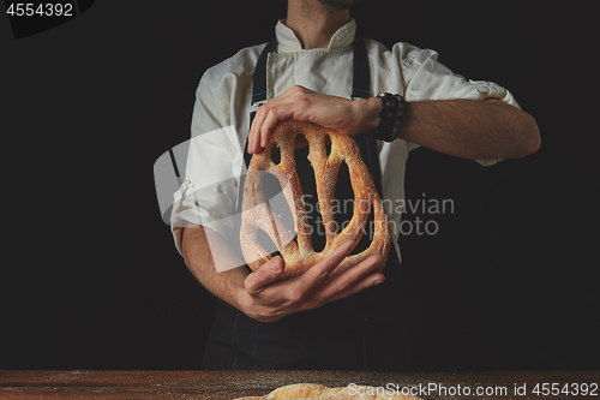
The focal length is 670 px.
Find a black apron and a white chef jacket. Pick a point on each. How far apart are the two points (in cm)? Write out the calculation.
Black apron: at (331, 322), depth ≈ 95.5 cm
White chef jacket: at (316, 76), depth ≈ 98.4 cm
Difference in the image plane ≈ 35.7 cm
Depth difference = 98.4 − 95.5 = 2.9 cm
Distance = √(difference in the image plane² + depth difference²) = √(35.7² + 2.9²) = 35.8 cm
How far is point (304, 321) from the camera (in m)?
0.96
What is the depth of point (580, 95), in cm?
104.6
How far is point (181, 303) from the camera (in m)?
1.02
